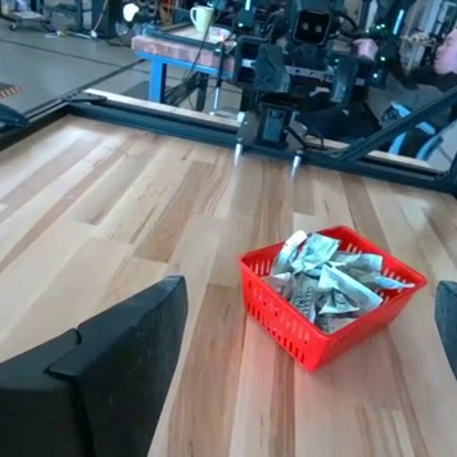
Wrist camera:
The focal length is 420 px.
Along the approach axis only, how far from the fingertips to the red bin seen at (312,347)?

Measured along the approach axis, the fingertips are short of the red bin seen at (312,347) by 6.7 inches.

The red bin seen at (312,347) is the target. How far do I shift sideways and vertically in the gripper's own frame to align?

The in-plane displacement from the gripper axis to the red bin seen at (312,347) amounts to 0.5 inches to the right and 5.4 inches down.

